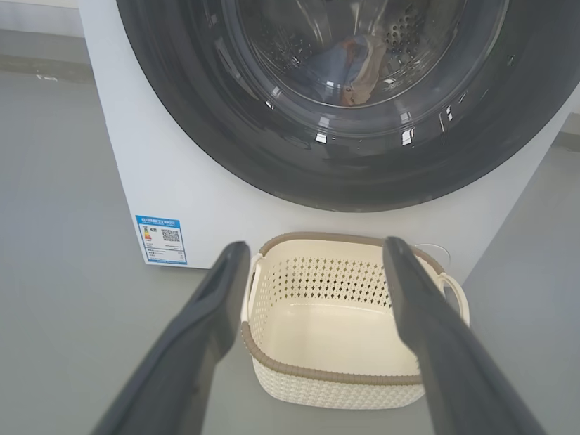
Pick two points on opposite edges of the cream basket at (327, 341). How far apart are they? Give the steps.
True size ≈ 23.7 cm
Edge pixels: (295, 233), (347, 408)
Apparent size = √((347 - 295)² + (408 - 233)²) = 183 px
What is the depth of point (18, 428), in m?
0.383
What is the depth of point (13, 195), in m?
0.672
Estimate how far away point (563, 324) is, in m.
0.620
